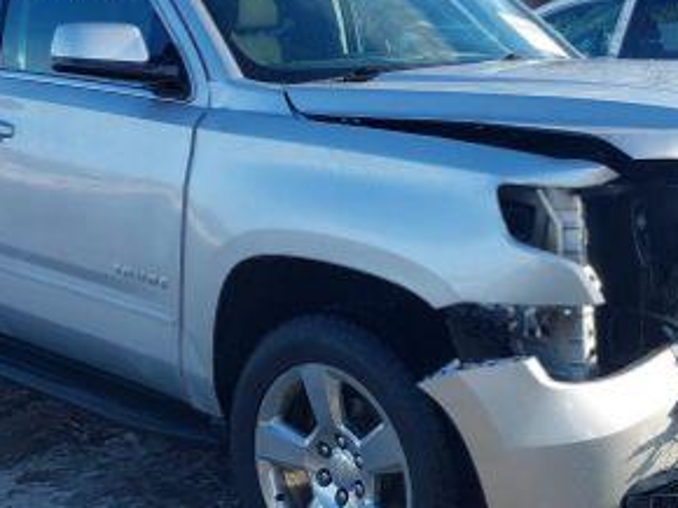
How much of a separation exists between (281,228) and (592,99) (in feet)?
2.86

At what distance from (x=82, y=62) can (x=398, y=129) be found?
1044 mm

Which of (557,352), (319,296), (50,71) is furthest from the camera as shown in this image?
(50,71)

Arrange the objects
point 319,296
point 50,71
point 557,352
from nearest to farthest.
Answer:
point 557,352, point 319,296, point 50,71

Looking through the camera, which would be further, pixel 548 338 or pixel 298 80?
pixel 298 80

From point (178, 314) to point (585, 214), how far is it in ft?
4.50

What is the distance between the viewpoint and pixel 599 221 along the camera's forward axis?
10.4 ft

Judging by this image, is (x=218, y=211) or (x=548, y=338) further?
(x=218, y=211)

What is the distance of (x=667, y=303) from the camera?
3199 millimetres

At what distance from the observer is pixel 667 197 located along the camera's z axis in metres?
3.24

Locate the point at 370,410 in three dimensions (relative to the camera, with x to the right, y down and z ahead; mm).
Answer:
(83, 415, 3504)

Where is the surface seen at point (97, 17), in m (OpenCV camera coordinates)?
(-0.81, -0.79, 4.43)

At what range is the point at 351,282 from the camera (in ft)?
11.6

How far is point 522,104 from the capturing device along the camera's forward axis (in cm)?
334

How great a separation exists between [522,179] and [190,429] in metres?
1.50

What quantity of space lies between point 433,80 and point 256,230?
69 cm

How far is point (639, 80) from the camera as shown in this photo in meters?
3.72

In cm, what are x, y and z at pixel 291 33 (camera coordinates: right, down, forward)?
(-15, -70, 424)

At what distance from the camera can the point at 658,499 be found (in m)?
3.09

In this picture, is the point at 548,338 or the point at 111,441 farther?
the point at 111,441

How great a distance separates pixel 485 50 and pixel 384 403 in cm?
173

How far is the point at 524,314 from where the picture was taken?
3.06 meters

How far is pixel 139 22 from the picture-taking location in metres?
4.27
